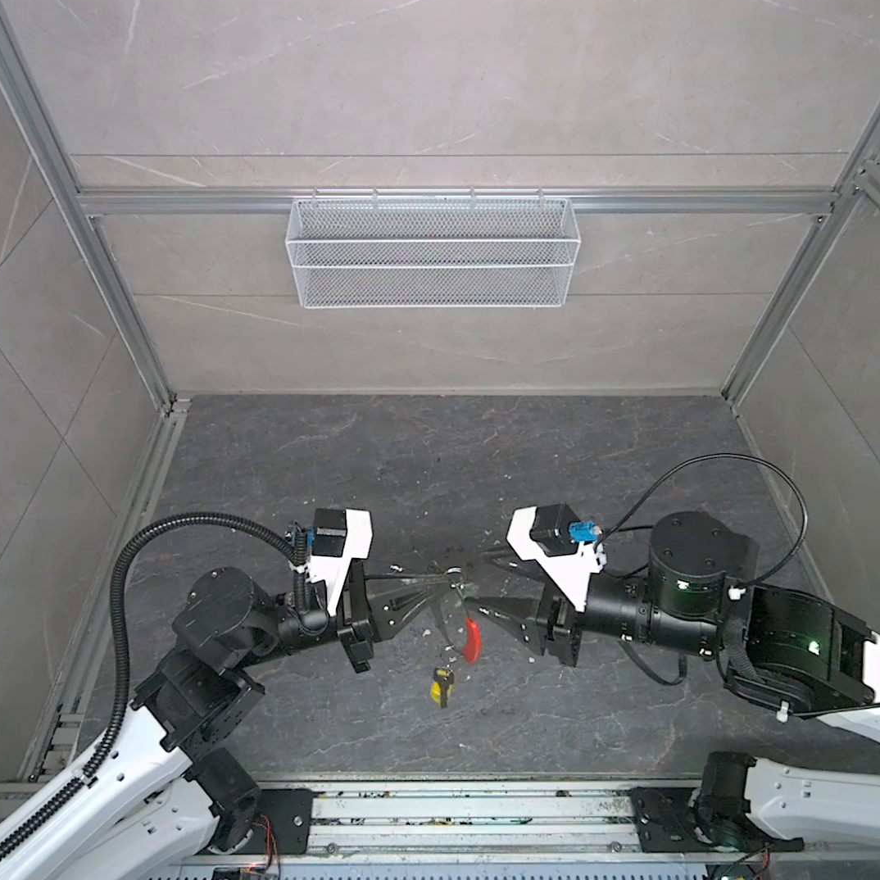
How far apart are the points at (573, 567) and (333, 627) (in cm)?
21.6
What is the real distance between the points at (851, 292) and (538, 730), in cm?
83.2
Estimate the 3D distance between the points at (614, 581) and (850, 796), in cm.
33.3
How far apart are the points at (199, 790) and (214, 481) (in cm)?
56.1
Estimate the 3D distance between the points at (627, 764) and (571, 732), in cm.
7.9
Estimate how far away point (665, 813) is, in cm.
75.2
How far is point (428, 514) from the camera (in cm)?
105.0
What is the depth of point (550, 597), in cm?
48.7
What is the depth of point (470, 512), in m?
1.05
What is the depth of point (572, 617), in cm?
47.1
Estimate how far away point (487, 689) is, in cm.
86.0
